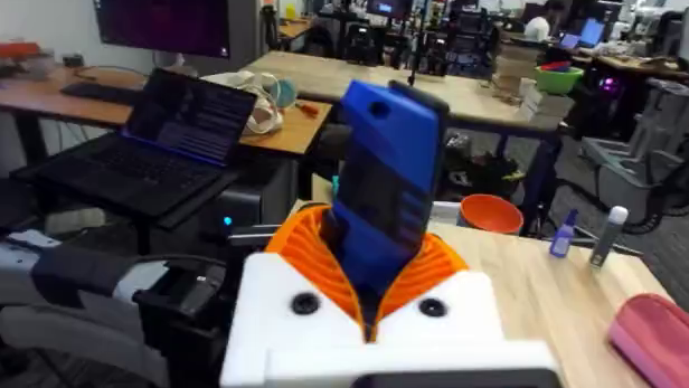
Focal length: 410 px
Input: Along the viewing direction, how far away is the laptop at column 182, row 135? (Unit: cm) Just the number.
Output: 100.5
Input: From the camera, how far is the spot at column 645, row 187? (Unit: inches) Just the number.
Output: 68.2
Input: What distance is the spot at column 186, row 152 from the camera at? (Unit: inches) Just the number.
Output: 38.9
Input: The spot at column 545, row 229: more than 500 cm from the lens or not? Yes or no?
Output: no
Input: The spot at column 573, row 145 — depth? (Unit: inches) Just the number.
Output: 160.8
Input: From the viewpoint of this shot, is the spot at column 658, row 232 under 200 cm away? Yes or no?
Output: no
